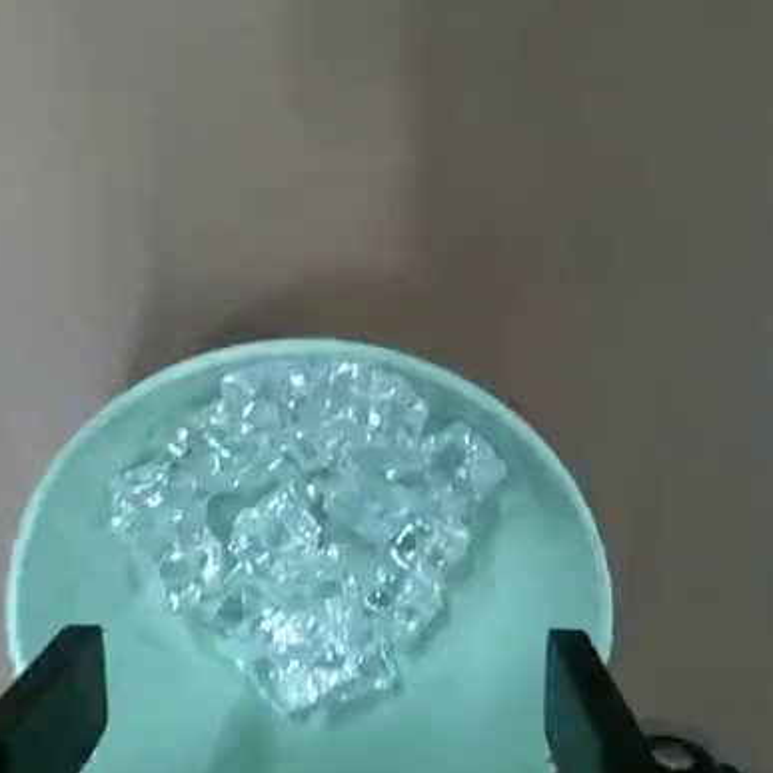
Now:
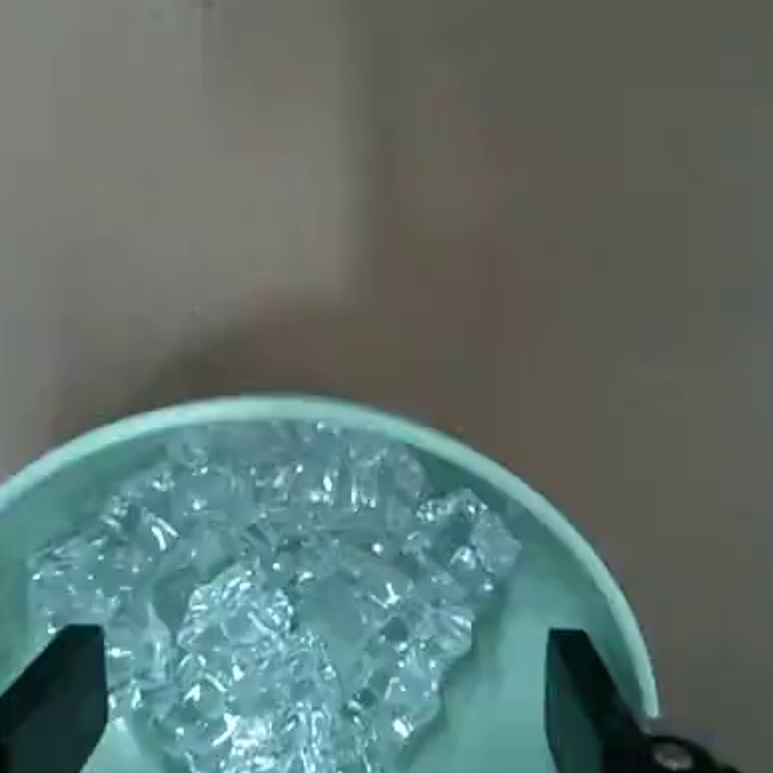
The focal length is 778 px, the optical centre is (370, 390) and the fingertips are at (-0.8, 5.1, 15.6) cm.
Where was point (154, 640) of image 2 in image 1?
[208, 550]
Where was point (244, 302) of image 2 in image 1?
[298, 265]
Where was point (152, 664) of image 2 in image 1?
[207, 571]
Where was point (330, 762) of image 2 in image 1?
[352, 652]
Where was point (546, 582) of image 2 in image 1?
[529, 503]
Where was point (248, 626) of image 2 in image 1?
[285, 538]
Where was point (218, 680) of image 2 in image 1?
[260, 584]
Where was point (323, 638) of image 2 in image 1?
[346, 551]
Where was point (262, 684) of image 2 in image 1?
[296, 586]
